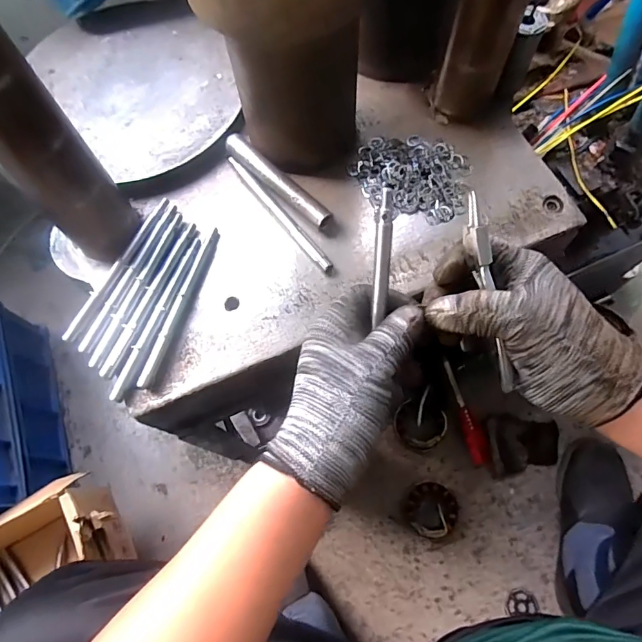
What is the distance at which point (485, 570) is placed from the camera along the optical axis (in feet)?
2.329

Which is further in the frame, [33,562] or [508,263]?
[33,562]

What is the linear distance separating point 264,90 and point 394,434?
58.7 cm

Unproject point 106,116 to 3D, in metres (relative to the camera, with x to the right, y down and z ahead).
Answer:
(-0.227, -0.216, 0.476)

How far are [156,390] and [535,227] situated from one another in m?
0.379

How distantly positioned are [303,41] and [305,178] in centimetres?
14.7

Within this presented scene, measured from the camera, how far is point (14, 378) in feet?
2.397

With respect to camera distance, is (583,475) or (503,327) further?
(583,475)

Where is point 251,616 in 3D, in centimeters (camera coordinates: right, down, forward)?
(-3.9, 16.4, 25.0)

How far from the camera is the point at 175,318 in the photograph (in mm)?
400

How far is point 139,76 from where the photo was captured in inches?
19.60

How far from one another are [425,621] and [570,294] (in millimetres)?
626

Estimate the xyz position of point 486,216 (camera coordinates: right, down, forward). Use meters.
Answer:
(0.160, -0.102, 0.435)

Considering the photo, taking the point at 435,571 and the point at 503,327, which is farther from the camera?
the point at 435,571

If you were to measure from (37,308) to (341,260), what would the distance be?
2.719ft

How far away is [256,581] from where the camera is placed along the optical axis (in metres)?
0.250

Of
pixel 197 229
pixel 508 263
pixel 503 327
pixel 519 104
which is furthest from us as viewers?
pixel 519 104

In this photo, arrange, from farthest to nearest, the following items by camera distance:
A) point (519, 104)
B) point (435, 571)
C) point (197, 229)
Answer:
1. point (435, 571)
2. point (519, 104)
3. point (197, 229)

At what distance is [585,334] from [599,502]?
20.66 inches

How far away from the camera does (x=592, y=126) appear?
0.559 meters

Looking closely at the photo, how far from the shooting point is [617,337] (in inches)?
10.81

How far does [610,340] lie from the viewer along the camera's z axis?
270 millimetres

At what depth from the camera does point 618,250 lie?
62.8 cm
